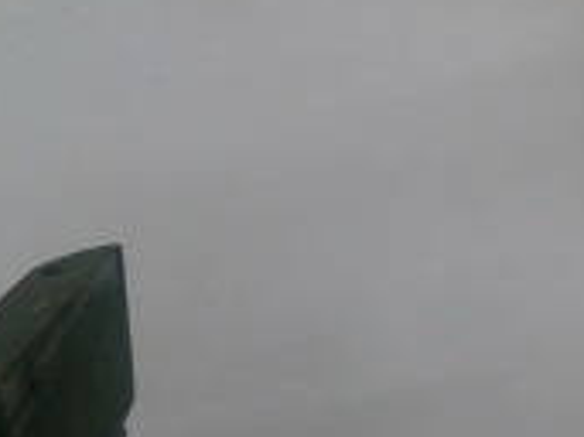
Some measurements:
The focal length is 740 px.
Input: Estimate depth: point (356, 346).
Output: 15.3 centimetres
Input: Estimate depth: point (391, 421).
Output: 14.3 centimetres
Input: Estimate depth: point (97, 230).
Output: 16.8 centimetres
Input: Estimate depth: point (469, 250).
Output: 17.0 centimetres
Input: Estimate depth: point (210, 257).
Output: 16.5 centimetres
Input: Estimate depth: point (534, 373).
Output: 15.1 centimetres
